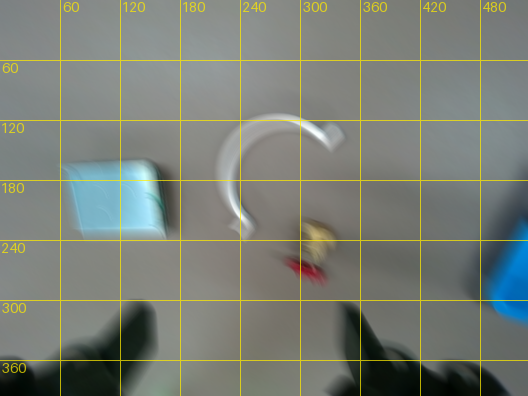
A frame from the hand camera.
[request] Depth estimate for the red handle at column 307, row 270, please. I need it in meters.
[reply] 0.434 m
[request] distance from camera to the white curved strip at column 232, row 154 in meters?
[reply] 0.429 m
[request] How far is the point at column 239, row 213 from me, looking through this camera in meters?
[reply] 0.446 m
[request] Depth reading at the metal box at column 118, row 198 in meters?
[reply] 0.445 m
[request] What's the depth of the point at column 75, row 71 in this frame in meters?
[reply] 0.445 m
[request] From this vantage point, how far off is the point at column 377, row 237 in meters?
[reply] 0.459 m
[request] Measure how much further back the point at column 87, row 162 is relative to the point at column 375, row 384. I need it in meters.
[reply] 0.388 m
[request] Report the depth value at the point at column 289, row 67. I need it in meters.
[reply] 0.415 m
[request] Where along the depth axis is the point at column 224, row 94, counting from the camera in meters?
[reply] 0.432 m
